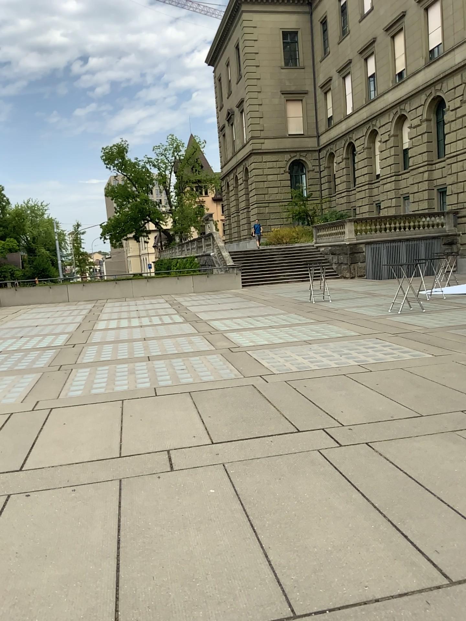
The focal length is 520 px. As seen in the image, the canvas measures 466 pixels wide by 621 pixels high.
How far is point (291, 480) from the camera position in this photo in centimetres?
345

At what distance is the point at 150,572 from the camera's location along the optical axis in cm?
253

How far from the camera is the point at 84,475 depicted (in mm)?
3729

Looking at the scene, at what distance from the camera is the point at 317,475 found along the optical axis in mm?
3502

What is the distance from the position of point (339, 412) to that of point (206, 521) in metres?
2.14

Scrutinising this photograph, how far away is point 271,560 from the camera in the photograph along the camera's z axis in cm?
257

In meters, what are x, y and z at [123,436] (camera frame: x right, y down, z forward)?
(-0.95, 1.10, 4.44)

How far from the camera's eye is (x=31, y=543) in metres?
2.86

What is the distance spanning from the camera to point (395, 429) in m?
4.28

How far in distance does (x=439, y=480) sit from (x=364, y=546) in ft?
3.15

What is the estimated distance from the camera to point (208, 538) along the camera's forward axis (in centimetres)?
280

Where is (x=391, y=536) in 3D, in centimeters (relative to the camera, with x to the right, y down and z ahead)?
(82, 120, 271)

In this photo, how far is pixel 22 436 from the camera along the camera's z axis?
15.0ft

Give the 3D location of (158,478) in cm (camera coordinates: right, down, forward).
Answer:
(-53, 118, 361)
